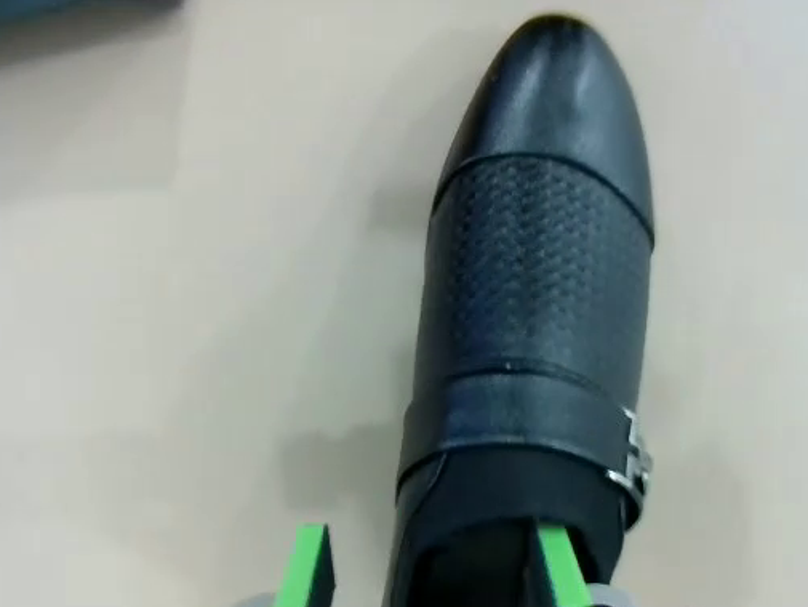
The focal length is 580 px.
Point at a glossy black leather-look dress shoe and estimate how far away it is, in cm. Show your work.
Pixel: (540, 231)
Edges: (416, 368), (637, 394)
Size in pixels = sqrt((637 - 416)^2 + (394 - 368)^2) = 223 px
Real size ≈ 6.9 cm
Depth = focal length * real size / size in pixels = 580 * 6.9 / 223 = 17.9 cm
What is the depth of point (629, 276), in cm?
17.7
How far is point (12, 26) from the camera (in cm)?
18.5
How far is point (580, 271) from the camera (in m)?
0.17
